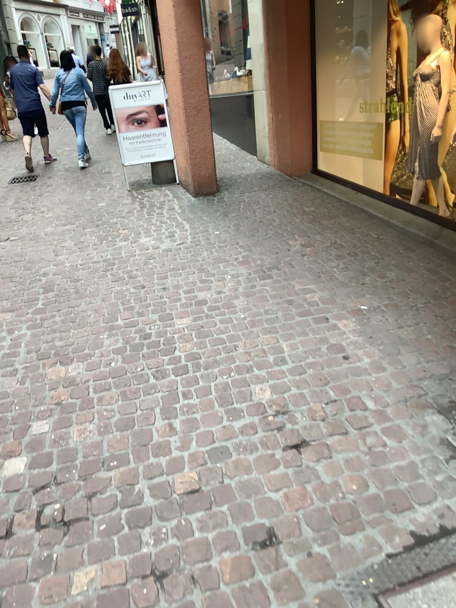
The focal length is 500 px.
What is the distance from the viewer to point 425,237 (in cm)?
394

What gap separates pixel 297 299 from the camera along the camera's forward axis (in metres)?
3.25

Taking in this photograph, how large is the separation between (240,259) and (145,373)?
1.51 meters

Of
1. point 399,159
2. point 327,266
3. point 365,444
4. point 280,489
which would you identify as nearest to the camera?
point 280,489

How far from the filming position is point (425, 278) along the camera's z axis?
3.35 meters

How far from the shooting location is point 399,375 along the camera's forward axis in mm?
2455

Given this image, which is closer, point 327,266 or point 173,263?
point 327,266

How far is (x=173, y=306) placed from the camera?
3.32 meters

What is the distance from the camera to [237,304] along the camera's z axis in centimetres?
327

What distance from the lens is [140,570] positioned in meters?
1.66

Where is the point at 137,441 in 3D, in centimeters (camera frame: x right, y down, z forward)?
(-39, 63, 220)

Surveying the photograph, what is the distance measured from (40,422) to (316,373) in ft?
4.44

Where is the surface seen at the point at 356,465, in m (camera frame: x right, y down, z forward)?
(0.51, 0.66, 1.98)

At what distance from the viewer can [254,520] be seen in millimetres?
1793

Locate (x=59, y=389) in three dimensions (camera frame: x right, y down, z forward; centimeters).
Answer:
(-86, 48, 260)

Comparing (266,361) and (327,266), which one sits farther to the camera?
(327,266)

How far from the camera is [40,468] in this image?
6.90 ft

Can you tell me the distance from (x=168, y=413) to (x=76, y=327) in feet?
3.70

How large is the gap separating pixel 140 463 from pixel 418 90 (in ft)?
13.2

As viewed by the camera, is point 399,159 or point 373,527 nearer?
point 373,527

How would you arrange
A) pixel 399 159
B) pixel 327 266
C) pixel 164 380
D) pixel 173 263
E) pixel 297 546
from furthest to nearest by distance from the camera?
1. pixel 399 159
2. pixel 173 263
3. pixel 327 266
4. pixel 164 380
5. pixel 297 546

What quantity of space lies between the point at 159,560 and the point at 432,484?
1.03m

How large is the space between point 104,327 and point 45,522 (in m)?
1.45
